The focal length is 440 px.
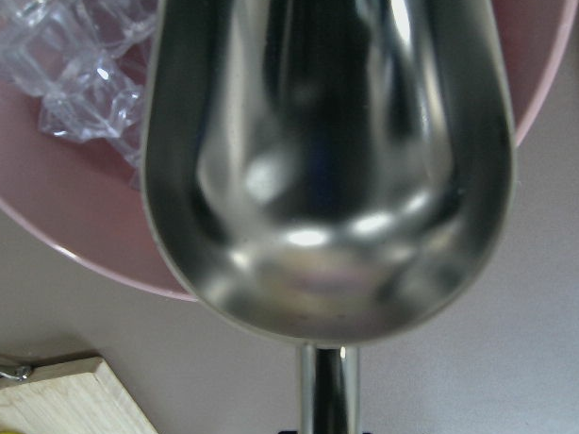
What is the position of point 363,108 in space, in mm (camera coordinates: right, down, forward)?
(22, -32, 129)

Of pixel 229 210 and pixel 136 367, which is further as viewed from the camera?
pixel 136 367

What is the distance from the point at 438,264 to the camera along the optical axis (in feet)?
0.380

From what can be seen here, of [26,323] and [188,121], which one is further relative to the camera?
[26,323]

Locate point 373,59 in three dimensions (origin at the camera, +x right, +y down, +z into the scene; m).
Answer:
(0.025, -0.046, 0.128)

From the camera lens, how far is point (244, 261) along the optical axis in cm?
12.4

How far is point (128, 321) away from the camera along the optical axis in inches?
12.29

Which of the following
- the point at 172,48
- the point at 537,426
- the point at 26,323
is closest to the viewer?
the point at 172,48

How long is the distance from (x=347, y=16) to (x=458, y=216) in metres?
0.066

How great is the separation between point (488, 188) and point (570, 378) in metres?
0.278

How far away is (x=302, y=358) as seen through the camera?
11.8 cm

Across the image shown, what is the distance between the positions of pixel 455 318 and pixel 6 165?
0.271 metres

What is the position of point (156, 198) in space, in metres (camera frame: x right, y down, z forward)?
(-0.036, -0.005, 0.118)

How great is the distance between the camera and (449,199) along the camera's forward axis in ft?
0.392

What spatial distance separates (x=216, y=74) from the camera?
0.129 m

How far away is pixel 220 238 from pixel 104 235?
79mm

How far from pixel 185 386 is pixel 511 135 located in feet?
0.999

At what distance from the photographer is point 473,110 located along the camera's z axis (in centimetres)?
12.3

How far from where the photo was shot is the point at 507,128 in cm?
12.6

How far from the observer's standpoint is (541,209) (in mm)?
252

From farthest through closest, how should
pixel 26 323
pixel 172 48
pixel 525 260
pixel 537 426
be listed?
1. pixel 537 426
2. pixel 26 323
3. pixel 525 260
4. pixel 172 48

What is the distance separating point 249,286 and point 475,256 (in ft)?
0.200

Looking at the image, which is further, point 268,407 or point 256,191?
point 268,407
